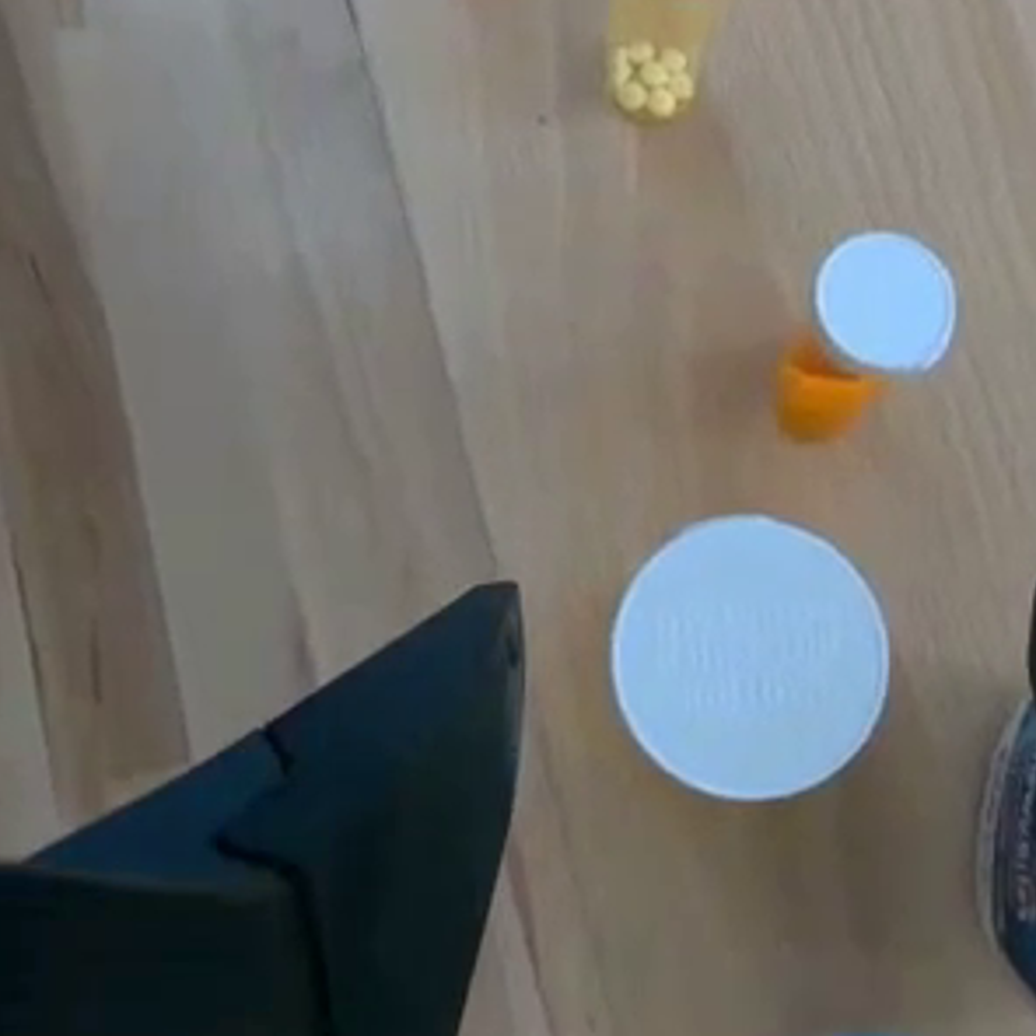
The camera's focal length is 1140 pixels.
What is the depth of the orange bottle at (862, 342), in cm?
20.1
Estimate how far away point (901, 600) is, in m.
0.253
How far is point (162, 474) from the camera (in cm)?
38.9
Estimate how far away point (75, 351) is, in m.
0.395
